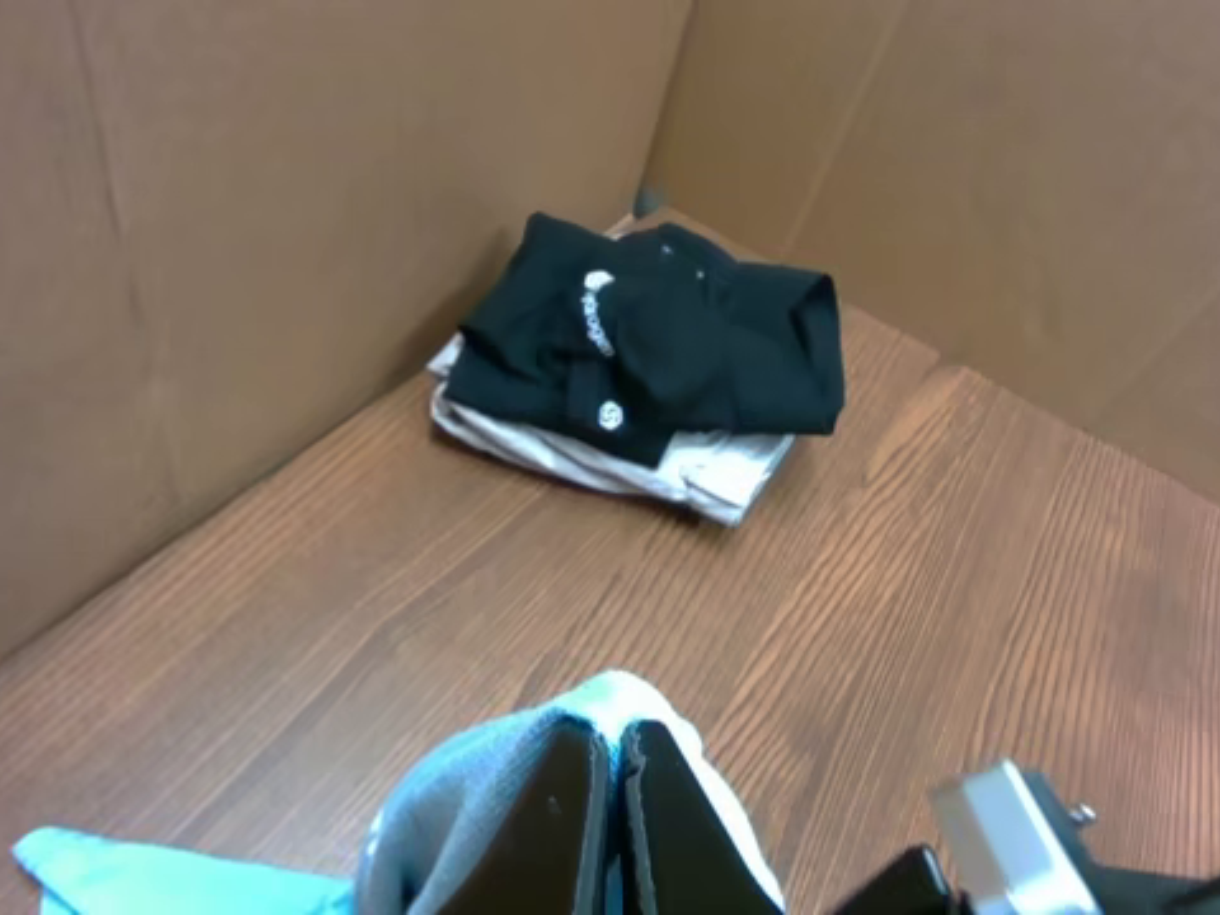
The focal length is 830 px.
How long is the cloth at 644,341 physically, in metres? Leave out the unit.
0.289
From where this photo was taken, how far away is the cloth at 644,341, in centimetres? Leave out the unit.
60.5
